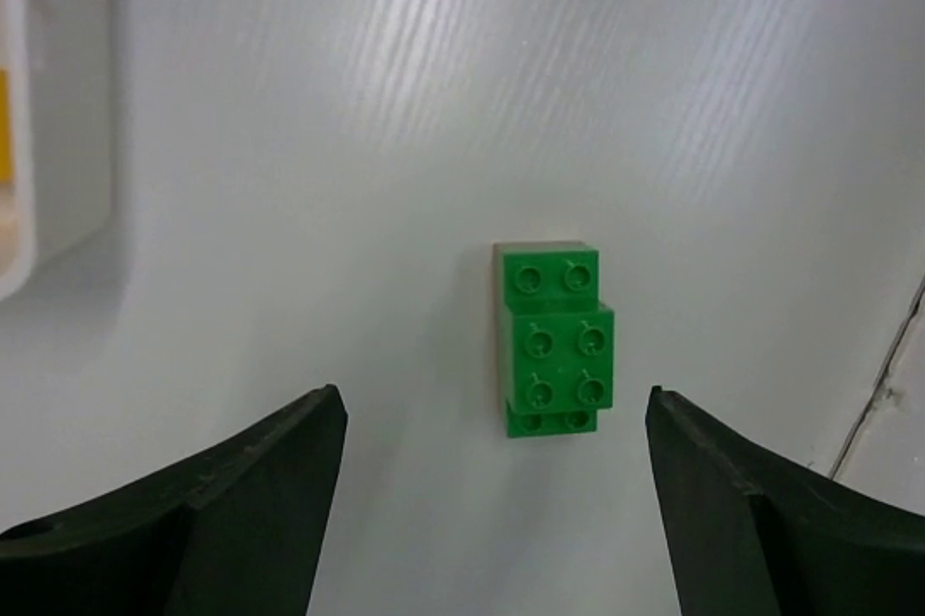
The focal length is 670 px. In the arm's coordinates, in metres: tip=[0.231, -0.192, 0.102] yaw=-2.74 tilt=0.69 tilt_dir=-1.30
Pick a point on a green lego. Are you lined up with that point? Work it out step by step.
Green lego: at (557, 330)
Spot straight below the gripper: (475, 324)
Error right in the image: about 0.022 m
Error up in the image: about 0.007 m
Image right, in the arm's axes = (cos(yaw), sin(yaw)) = (cos(-2.74), sin(-2.74)) = (-0.920, -0.391)
Image up, in the arm's axes = (-sin(yaw), cos(yaw)) = (0.391, -0.920)
Move = error right * image right + error up * image up = 0.022 * (-0.920, -0.391) + 0.007 * (0.391, -0.920) = (-0.018, -0.015) m
Target = tip + move = (0.231, -0.192) + (-0.018, -0.015) = (0.213, -0.207) m
Distance to move = sqrt((-0.018)^2 + (-0.015)^2) = 0.023 m
Lined up (within 0.02 m)? 0.023 >= 0.02, so no
